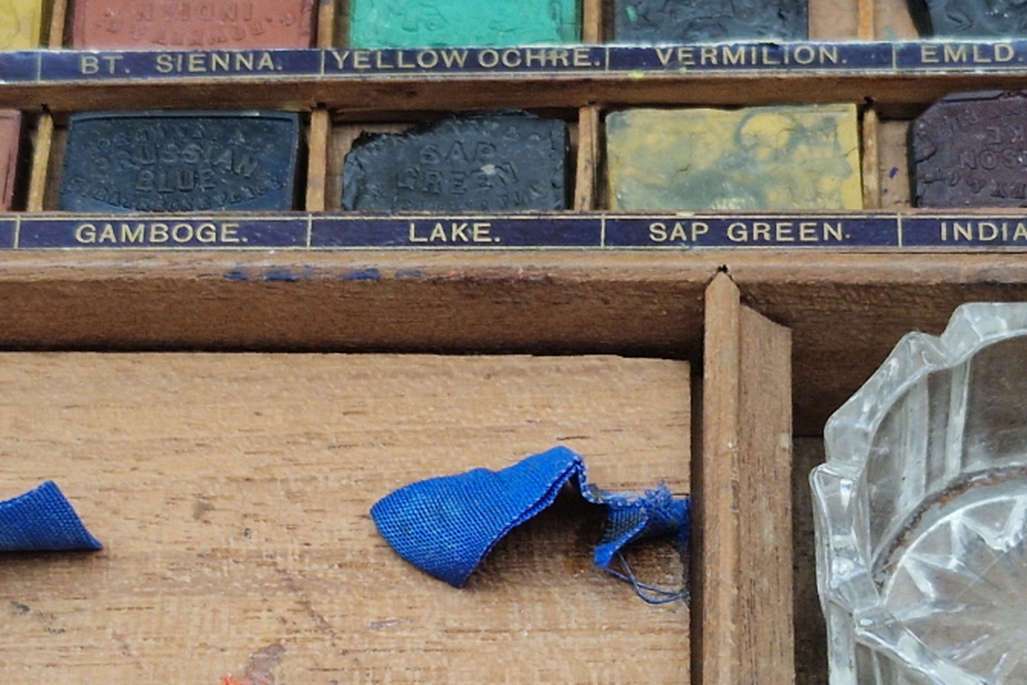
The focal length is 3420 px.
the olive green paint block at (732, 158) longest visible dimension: 0.03 m
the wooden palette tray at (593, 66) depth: 0.37 m
